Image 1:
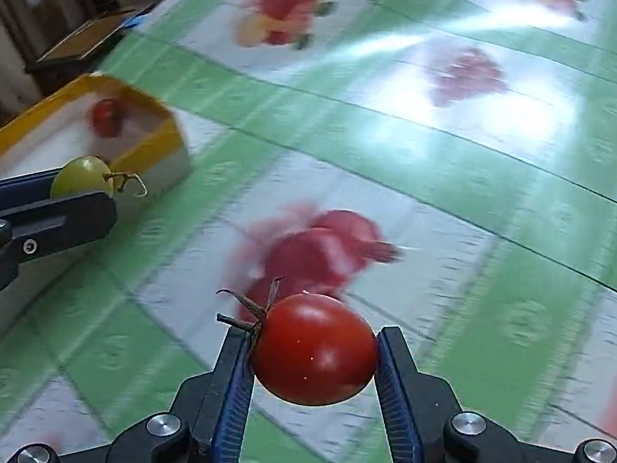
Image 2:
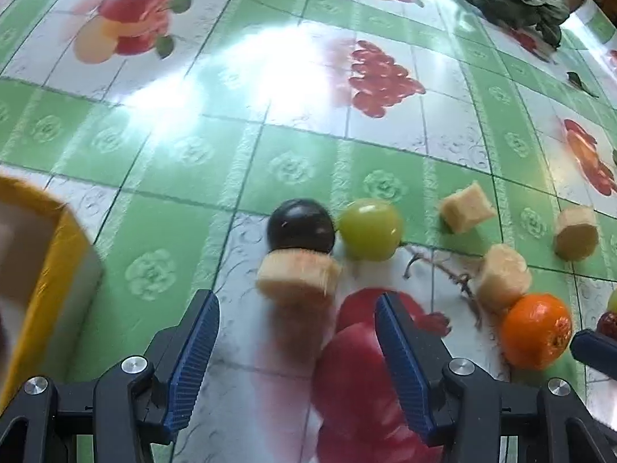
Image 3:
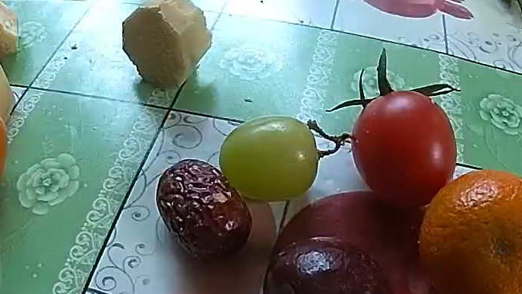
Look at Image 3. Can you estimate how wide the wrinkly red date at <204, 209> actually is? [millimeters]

20mm

